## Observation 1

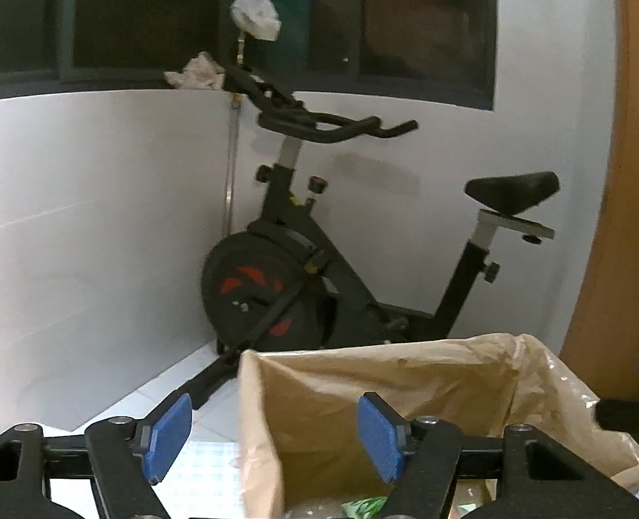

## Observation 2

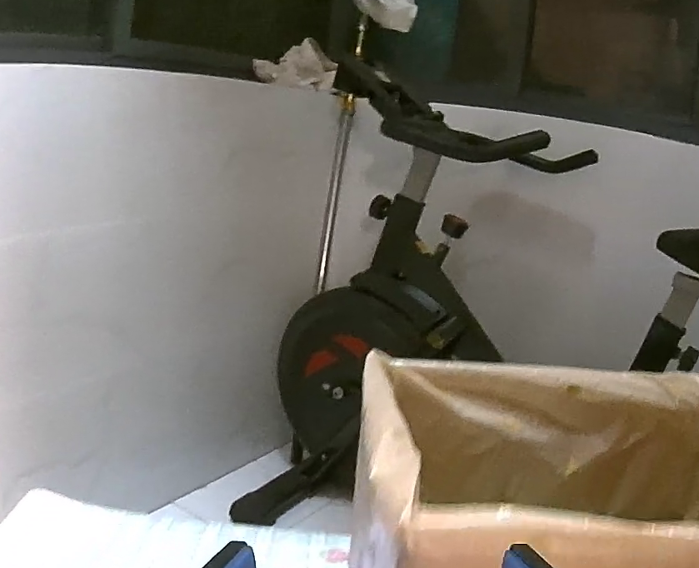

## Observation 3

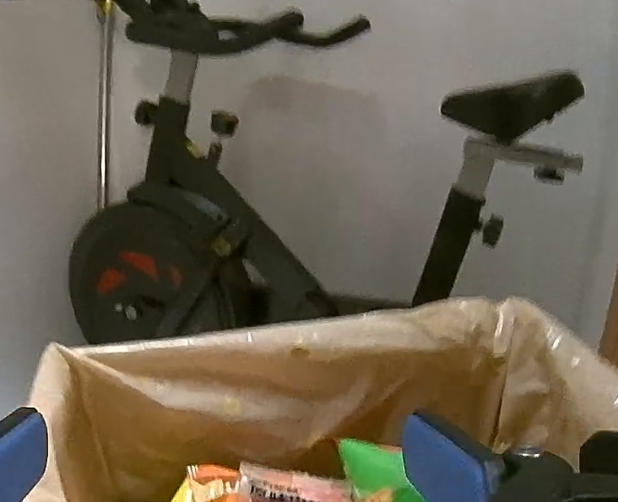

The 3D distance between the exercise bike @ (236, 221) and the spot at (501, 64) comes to 0.63m.
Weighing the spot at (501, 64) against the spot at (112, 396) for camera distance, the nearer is the spot at (112, 396).
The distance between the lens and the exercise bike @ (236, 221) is 1.22m.
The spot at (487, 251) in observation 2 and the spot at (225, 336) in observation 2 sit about 0.67m from each other.
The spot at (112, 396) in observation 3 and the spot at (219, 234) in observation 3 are 0.90m apart.
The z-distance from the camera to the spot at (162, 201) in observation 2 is 1.26m.
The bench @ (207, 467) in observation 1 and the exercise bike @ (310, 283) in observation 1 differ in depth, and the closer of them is the bench.
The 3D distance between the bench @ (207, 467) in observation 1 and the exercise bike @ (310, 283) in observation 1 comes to 0.81m.
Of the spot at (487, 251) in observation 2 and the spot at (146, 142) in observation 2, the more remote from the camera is the spot at (487, 251) in observation 2.
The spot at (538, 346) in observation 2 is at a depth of 1.45m.
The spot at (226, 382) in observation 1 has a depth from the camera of 1.47m.
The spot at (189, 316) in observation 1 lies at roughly 1.52m from the camera.
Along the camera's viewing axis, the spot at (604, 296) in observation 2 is 1.34m out.
